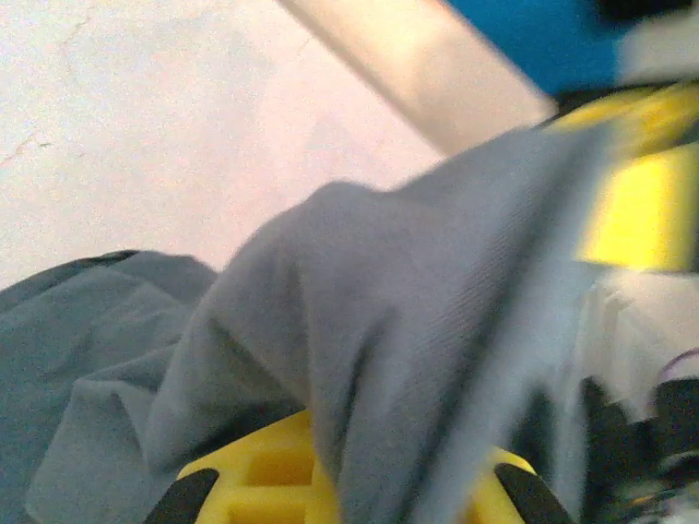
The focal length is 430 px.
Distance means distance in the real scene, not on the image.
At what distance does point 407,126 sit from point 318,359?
1.890 feet

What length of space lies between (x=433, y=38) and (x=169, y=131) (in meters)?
0.392

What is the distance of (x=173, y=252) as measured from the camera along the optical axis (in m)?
0.323

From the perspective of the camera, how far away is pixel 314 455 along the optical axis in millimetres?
70

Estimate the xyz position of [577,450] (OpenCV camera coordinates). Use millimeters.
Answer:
(226, 188, 423)

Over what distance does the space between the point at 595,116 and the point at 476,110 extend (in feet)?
1.646

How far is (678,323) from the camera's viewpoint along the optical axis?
24.79 inches

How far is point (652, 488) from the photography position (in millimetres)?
367

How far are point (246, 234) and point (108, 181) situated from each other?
0.111m

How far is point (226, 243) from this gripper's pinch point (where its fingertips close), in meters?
0.281

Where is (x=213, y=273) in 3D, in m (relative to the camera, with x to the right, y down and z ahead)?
(-0.094, 0.008, 0.297)

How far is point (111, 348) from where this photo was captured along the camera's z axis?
0.242m

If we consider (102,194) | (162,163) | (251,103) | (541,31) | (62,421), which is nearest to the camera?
(62,421)

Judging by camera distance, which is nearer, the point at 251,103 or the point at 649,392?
the point at 251,103

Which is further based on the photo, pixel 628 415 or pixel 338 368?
pixel 628 415

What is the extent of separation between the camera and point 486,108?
0.602m

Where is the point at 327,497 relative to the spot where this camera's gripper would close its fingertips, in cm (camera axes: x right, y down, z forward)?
(-0.5, -0.3, -3.6)

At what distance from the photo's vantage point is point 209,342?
0.088 meters

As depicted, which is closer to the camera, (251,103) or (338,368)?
(338,368)

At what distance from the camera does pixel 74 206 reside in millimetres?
304

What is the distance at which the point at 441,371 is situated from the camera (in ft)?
0.189

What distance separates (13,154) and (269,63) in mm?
299

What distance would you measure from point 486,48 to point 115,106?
17.84 inches

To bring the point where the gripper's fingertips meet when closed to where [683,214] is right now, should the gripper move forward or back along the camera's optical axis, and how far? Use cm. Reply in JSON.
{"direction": "forward", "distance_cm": 2.4}

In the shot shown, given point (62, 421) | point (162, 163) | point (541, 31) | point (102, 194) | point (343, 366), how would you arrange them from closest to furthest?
point (343, 366) → point (62, 421) → point (102, 194) → point (162, 163) → point (541, 31)

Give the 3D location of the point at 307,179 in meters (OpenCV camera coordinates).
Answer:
(-0.043, -0.084, 0.439)

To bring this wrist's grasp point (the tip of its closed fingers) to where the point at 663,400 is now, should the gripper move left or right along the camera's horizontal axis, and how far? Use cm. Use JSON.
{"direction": "right", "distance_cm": 26.7}
